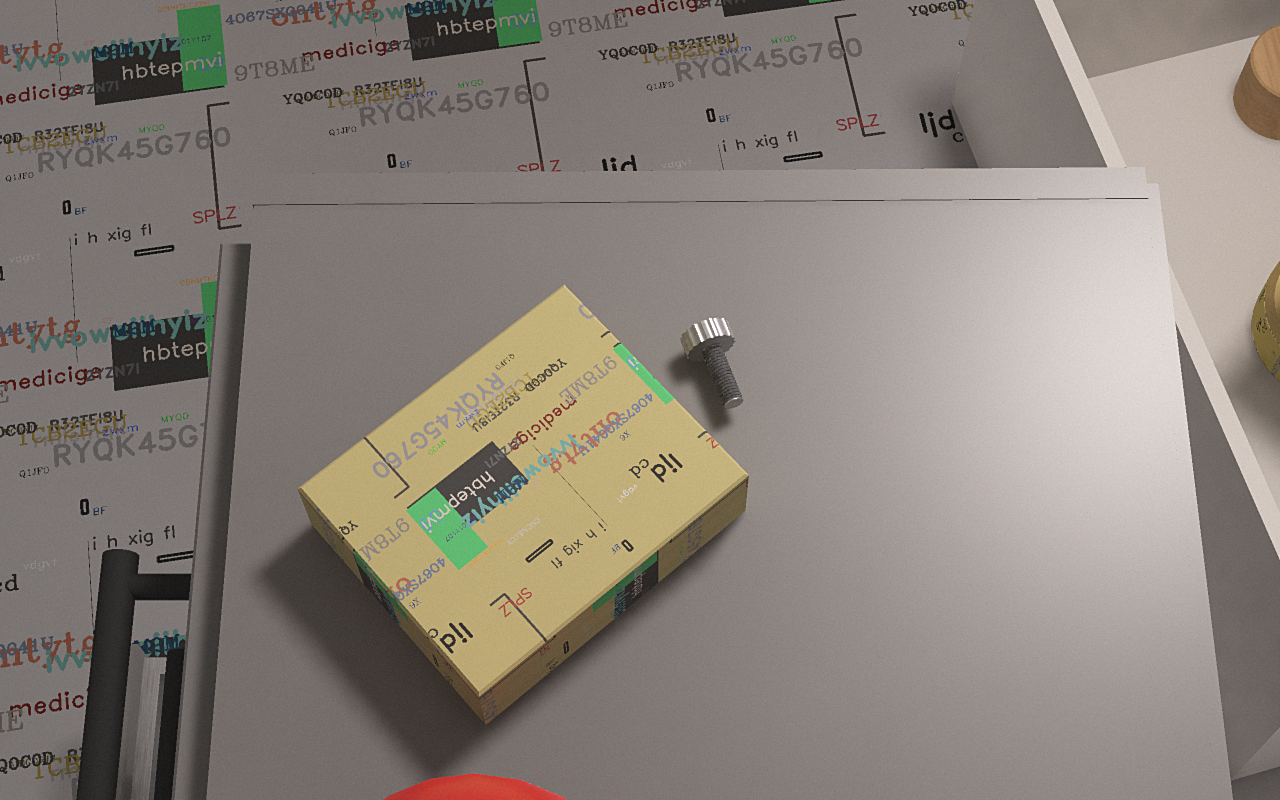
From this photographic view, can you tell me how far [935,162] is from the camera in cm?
118.7

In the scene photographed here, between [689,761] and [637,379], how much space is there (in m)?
0.10

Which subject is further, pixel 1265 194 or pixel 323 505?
pixel 1265 194

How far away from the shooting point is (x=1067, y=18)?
1141mm

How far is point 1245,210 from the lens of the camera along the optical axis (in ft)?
3.84

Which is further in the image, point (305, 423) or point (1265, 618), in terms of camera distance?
point (1265, 618)

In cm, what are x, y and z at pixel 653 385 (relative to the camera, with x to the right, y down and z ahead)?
(0.4, -0.4, 57.7)

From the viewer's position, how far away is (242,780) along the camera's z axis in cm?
56.0

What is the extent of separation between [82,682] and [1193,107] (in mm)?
667

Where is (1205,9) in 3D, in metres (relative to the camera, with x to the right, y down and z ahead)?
(0.307, -0.212, 1.174)

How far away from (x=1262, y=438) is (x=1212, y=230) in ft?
0.40

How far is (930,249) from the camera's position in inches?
24.56

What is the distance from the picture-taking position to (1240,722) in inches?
39.61

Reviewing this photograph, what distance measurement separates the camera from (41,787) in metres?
1.04

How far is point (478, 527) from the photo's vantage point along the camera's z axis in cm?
56.0

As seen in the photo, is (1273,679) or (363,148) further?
(363,148)

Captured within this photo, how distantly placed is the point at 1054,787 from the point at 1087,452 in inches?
3.75
